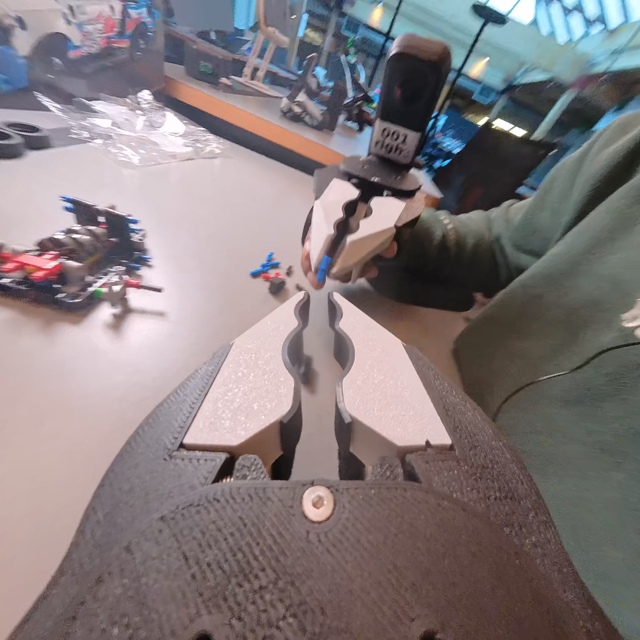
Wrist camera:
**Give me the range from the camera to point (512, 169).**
about 993 mm

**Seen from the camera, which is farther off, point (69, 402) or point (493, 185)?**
point (493, 185)

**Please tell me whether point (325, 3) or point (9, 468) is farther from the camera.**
point (325, 3)

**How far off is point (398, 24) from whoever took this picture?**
about 4389 mm

